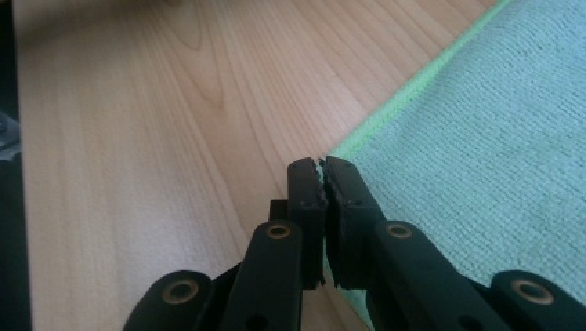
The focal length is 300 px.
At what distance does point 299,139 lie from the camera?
12.7cm

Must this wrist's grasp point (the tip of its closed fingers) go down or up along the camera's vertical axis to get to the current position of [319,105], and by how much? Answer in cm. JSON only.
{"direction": "up", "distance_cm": 3.5}

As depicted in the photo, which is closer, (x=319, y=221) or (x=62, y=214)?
(x=319, y=221)

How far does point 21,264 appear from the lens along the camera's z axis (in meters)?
0.126

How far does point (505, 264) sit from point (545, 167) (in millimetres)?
40

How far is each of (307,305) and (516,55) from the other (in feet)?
0.435

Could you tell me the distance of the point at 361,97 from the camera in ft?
0.427

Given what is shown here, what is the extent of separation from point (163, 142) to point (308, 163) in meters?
0.077

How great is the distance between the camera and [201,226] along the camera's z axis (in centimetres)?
12.0

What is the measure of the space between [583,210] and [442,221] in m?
0.045

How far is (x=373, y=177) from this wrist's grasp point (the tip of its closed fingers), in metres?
0.023

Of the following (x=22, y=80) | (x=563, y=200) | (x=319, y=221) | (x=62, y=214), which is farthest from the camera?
(x=22, y=80)

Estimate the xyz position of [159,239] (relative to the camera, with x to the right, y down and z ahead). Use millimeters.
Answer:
(-53, 30, 121)

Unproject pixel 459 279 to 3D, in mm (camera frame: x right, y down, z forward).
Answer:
(31, 21, 55)

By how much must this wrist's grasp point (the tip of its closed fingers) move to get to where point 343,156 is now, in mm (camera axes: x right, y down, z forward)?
(12, -12, 9)

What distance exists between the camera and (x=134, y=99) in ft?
0.493

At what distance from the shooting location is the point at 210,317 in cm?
5.5

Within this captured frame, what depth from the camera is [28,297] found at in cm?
12.0

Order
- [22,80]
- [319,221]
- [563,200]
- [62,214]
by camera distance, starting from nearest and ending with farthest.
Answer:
1. [319,221]
2. [563,200]
3. [62,214]
4. [22,80]

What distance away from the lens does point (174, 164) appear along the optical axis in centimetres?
13.3

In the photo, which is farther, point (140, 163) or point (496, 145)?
point (140, 163)

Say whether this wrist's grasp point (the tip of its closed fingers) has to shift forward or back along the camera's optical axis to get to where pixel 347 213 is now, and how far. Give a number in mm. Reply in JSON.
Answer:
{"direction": "back", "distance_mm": 39}

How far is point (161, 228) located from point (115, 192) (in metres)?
0.030

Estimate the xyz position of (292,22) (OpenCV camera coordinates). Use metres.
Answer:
(0.000, -0.074, 0.153)

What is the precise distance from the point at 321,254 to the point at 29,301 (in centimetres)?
12.3

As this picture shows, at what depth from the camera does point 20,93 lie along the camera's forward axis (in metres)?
0.165
